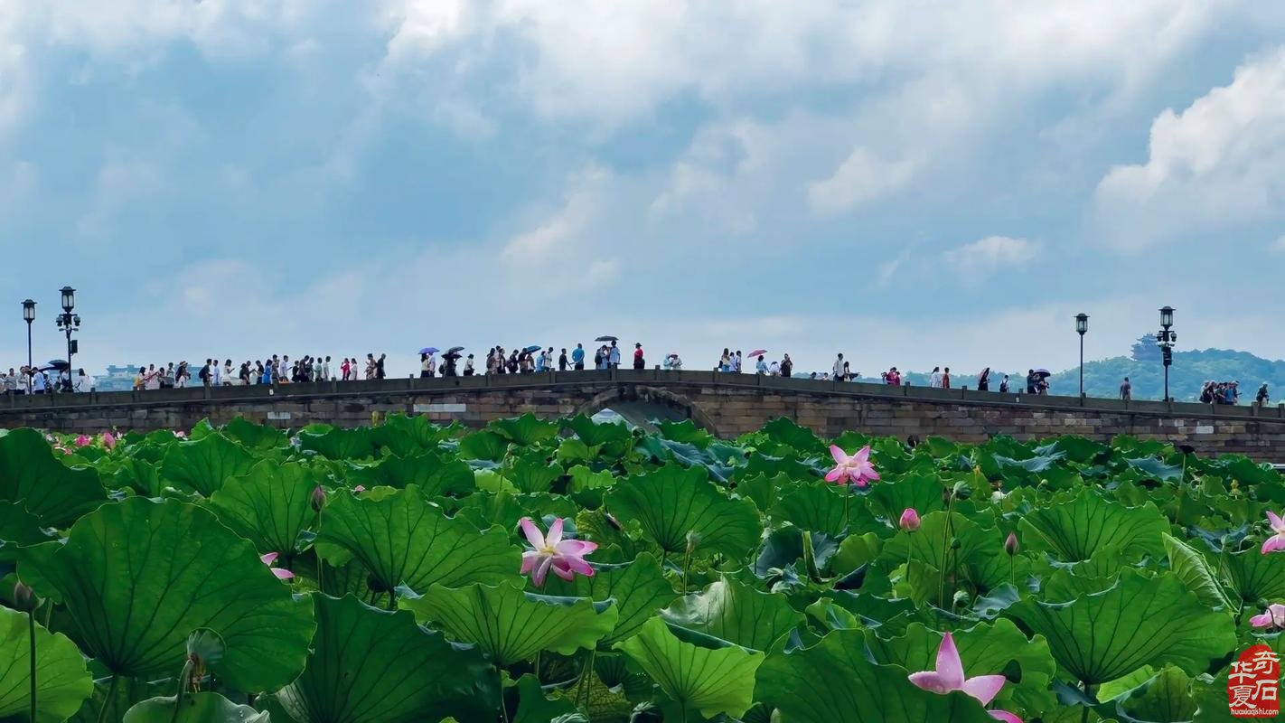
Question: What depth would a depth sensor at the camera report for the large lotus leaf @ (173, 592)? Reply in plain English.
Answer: I'd say 353 centimetres.

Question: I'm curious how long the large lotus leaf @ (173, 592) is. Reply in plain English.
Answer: close to 55 centimetres

